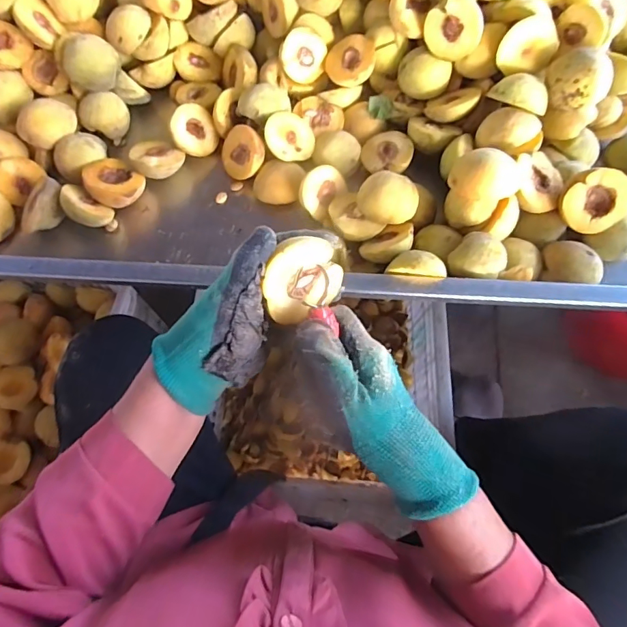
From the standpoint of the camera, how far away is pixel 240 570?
1.026 feet

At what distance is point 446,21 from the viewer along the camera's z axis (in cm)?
48.6

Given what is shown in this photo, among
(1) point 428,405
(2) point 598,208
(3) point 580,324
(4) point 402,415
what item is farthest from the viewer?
(3) point 580,324

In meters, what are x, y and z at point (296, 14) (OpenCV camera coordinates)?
(-0.023, -0.400, 0.559)

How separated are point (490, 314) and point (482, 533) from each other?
2.174 ft

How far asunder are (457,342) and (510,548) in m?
0.593

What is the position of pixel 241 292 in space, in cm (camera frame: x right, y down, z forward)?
(-5.2, -1.6, 31.6)

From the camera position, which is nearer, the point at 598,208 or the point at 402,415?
the point at 402,415

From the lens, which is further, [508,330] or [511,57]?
[508,330]

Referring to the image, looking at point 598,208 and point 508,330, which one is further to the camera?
point 508,330

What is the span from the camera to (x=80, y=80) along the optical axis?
1.784 feet

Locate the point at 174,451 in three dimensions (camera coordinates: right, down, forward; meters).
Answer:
(-0.110, 0.108, 0.356)

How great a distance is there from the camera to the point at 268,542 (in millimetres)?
350

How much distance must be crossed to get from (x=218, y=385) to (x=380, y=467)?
134 mm

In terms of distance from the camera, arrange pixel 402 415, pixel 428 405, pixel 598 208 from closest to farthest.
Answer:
pixel 402 415 < pixel 598 208 < pixel 428 405

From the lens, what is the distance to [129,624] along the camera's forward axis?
0.870ft

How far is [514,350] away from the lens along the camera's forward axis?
91.4 centimetres

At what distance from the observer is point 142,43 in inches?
21.85

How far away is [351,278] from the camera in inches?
18.14

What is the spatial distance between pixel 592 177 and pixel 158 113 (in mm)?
576

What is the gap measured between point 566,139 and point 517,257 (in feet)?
0.567

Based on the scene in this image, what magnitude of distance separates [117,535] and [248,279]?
20.9 cm

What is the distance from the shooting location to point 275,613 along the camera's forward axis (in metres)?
0.274
